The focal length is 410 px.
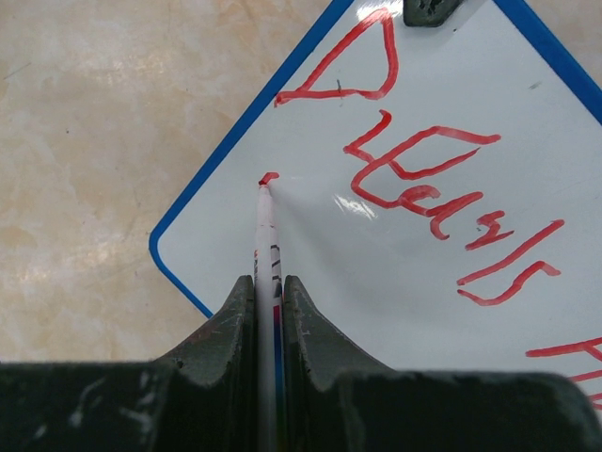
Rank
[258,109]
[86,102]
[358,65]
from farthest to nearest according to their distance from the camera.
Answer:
[86,102], [258,109], [358,65]

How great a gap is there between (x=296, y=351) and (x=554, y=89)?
0.12 m

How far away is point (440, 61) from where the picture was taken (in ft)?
0.46

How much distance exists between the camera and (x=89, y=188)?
0.26 meters

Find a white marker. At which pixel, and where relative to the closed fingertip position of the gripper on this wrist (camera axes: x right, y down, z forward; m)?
[266, 231], offset (-0.004, -0.020, 0.014)

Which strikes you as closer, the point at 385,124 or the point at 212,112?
the point at 385,124

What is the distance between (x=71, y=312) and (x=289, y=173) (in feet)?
0.58

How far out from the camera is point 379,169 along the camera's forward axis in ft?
0.56

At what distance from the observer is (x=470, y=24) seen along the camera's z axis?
0.13m

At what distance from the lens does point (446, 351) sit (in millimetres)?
203

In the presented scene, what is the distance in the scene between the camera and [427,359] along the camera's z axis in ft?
0.69

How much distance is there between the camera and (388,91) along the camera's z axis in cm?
15.1

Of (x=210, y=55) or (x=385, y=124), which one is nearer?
(x=385, y=124)

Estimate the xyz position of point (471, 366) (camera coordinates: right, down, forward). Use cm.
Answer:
(8.3, 6.9, 20.1)

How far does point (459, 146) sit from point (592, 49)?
0.29m

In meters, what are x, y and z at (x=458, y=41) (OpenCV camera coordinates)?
(0.051, -0.060, 0.134)

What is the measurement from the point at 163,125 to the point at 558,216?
23.0 centimetres

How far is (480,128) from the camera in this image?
0.478 ft
